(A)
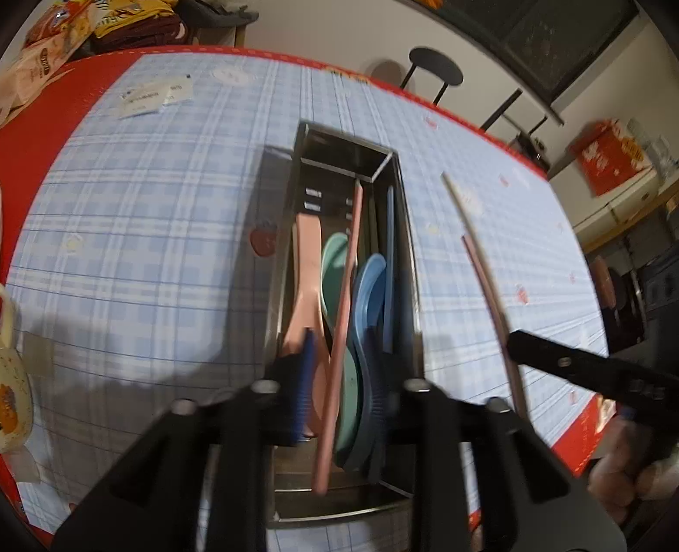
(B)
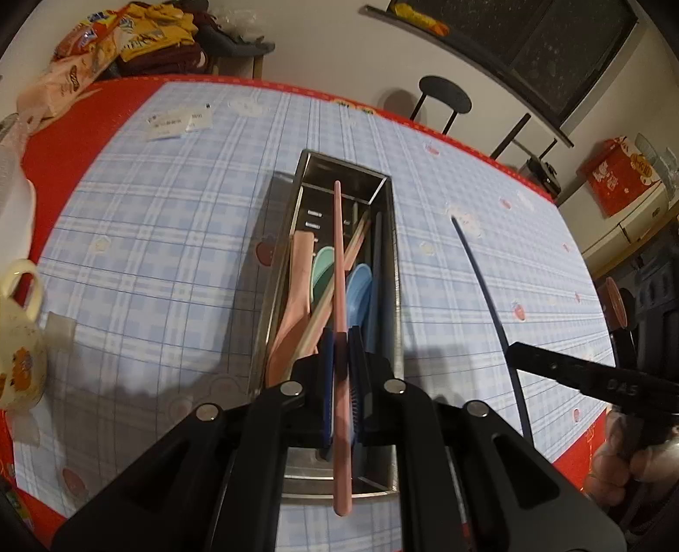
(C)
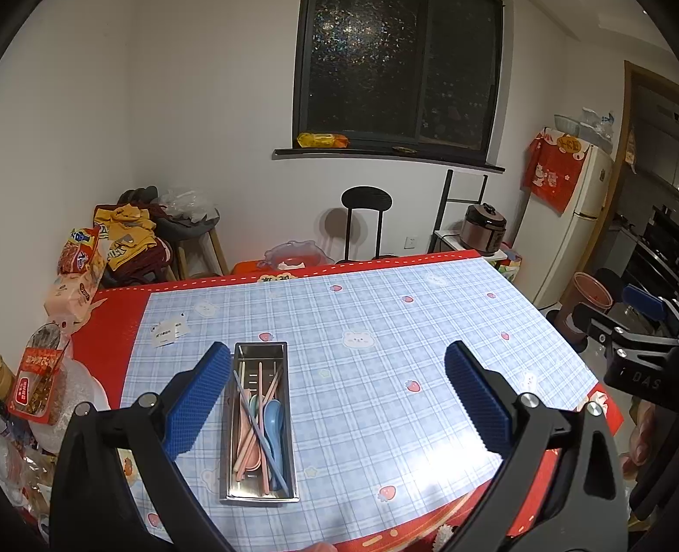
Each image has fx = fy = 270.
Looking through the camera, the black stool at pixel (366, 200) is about 125.3 cm away.
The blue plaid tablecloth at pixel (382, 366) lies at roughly 48.9 cm from the camera.
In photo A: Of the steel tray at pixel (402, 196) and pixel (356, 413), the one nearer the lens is pixel (356, 413).
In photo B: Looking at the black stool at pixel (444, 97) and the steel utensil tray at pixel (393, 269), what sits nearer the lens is the steel utensil tray.
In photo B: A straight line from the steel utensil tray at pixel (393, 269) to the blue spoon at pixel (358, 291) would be 3.4 cm long.
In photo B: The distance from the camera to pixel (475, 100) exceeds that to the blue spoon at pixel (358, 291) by 81.8 cm.
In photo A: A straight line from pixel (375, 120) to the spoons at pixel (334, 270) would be 25.7 cm long.
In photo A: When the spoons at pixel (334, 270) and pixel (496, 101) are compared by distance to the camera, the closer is the spoons at pixel (334, 270).
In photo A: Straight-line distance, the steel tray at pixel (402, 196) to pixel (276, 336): 14.6 cm.
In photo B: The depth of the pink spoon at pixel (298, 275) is 19.0 cm.
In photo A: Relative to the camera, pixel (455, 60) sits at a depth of 86.3 cm.
